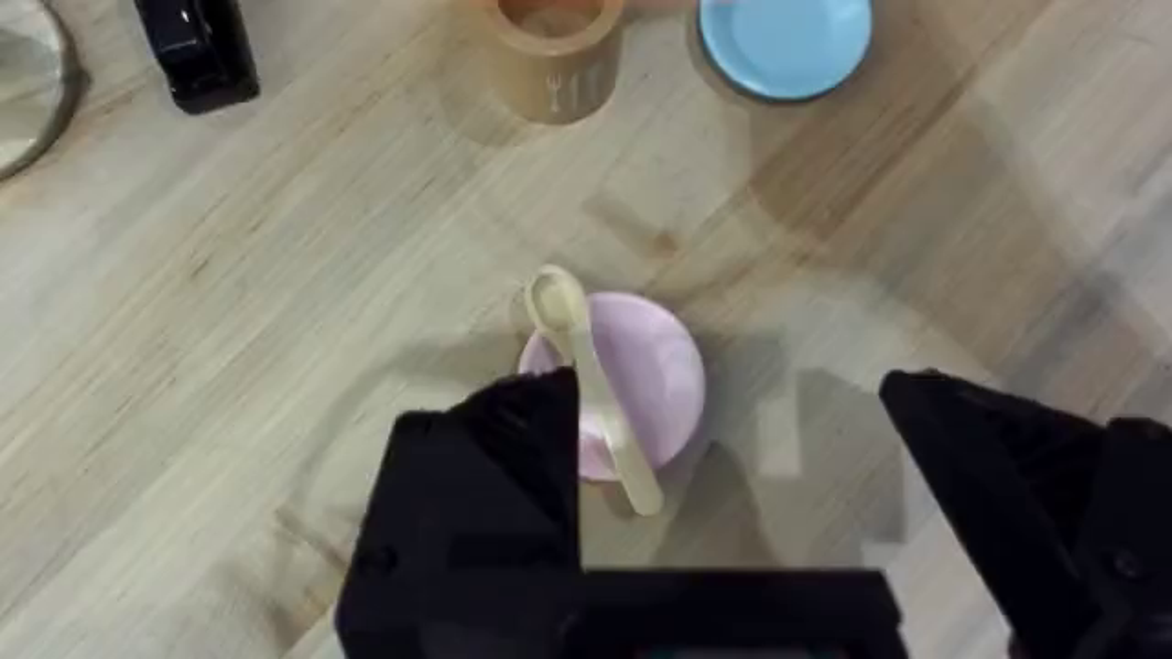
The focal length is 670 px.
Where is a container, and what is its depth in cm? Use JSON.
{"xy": [546, 44], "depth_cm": 25.5}
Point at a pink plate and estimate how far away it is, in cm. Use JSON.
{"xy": [645, 378], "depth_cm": 28.9}
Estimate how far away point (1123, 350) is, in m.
0.30
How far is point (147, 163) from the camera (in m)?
0.30
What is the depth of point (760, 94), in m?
0.30
